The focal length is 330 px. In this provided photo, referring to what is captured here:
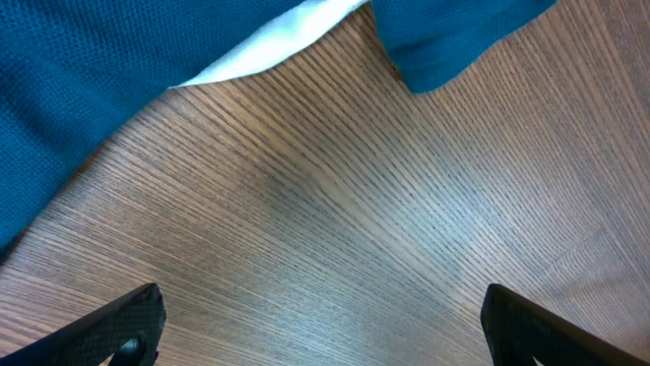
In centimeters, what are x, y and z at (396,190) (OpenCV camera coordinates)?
(3.2, 0.3, 15.1)

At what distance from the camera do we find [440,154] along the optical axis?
0.148 metres

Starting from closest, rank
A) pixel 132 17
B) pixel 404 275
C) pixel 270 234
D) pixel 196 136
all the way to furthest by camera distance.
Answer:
pixel 132 17 → pixel 196 136 → pixel 270 234 → pixel 404 275

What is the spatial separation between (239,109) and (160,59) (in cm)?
3.4

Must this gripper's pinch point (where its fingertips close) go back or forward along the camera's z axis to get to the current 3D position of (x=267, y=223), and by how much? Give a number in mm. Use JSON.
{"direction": "forward", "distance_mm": 48}

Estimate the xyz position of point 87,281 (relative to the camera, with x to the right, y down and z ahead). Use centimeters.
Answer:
(-10.0, 4.0, 13.6)

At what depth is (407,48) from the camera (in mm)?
97

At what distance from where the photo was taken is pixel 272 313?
16.9 cm

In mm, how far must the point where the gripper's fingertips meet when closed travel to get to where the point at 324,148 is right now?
62

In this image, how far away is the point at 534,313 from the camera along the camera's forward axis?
7.4 cm

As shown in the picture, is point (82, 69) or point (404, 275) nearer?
point (82, 69)

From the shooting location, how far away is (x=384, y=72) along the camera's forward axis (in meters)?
0.125

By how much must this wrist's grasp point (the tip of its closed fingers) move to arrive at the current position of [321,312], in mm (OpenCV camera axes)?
(-2, 35, 81)

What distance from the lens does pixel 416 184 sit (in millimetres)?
152

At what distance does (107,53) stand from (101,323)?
6.3 cm

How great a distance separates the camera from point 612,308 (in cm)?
24.7

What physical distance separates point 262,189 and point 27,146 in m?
0.073

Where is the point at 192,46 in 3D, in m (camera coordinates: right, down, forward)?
(-0.037, -0.038, 0.091)

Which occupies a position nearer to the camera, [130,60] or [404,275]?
[130,60]

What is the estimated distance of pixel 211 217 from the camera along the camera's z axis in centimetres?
13.6

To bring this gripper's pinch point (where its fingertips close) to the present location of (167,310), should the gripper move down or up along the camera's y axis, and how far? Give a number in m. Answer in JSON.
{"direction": "down", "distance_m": 0.025}

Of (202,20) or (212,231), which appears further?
(212,231)

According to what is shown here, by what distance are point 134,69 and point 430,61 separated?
0.277ft

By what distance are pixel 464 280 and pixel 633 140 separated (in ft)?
0.375

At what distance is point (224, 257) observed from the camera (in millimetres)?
147

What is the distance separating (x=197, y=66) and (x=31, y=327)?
139mm

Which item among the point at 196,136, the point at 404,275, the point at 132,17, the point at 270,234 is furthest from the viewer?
the point at 404,275
